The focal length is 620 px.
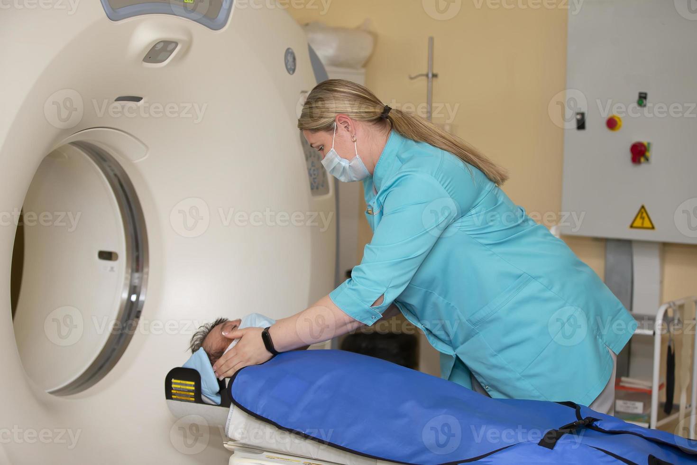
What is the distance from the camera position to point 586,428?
1.10m

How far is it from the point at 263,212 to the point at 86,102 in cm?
56

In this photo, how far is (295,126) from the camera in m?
1.76

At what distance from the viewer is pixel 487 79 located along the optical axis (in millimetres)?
2971

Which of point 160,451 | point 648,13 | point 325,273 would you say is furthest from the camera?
point 648,13

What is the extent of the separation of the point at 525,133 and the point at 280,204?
1.62m

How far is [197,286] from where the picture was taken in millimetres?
1694

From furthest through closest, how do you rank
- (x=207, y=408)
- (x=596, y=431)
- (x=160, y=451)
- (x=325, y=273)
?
(x=325, y=273) > (x=160, y=451) > (x=207, y=408) > (x=596, y=431)

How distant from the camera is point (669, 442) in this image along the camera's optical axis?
1.08 metres

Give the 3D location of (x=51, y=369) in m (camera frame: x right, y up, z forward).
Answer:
(-0.79, -0.37, 1.66)

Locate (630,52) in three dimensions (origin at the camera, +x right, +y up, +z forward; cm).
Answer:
(113, 72, 249)

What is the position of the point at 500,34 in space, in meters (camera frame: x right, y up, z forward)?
(0.72, 0.93, 2.93)

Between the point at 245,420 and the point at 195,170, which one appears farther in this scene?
the point at 195,170

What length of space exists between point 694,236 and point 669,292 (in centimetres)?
37

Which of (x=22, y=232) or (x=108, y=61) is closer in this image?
(x=108, y=61)

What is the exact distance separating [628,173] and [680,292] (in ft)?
2.04

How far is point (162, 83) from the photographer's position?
4.88ft

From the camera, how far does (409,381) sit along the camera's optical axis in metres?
1.23

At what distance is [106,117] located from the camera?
4.68 feet

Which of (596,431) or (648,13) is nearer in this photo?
(596,431)

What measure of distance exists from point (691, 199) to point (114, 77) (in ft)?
7.22

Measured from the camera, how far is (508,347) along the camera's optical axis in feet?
4.37

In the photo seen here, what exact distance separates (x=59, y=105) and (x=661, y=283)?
2.50m
